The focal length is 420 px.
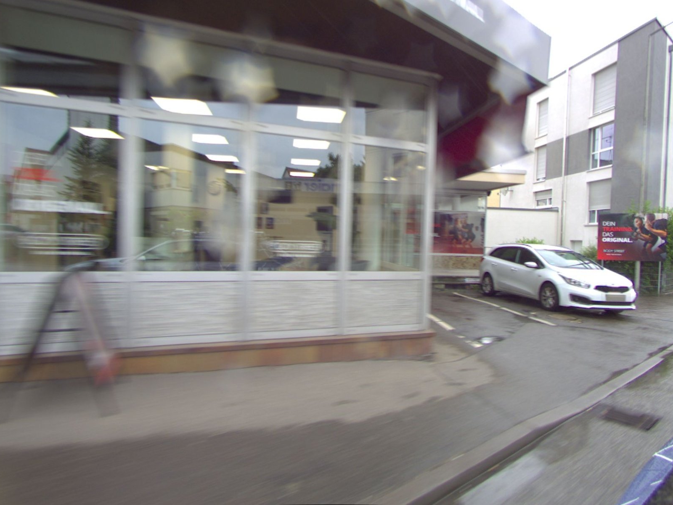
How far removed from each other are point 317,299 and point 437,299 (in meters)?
6.34

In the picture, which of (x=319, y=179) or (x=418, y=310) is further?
(x=319, y=179)

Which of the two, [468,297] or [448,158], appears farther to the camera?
[468,297]

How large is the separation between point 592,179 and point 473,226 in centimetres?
1177

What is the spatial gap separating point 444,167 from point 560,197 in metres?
21.3

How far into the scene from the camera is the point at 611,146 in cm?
2182

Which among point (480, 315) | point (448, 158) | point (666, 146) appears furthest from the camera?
point (666, 146)

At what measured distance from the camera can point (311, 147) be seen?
4.40 m

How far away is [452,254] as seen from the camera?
51.9ft

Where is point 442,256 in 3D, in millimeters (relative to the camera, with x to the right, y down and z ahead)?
(3986, 121, 15754)

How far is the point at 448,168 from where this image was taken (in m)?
7.61

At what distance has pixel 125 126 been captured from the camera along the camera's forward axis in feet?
12.5

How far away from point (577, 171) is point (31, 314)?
26.8m

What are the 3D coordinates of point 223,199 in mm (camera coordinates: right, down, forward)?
(-2775, -1253, 10268)

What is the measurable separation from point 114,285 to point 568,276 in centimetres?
864

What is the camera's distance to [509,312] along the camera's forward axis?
8.92 m

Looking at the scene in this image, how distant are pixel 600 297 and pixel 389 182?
206 inches

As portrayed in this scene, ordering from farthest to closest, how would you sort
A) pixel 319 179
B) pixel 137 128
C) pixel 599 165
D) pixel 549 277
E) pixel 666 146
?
1. pixel 599 165
2. pixel 666 146
3. pixel 319 179
4. pixel 549 277
5. pixel 137 128

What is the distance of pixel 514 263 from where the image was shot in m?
10.9

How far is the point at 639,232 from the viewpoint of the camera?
44.8ft

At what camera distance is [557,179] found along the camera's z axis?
84.8 feet

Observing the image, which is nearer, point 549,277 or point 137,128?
point 137,128

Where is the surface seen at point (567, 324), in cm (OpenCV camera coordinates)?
(423, 127, 770)
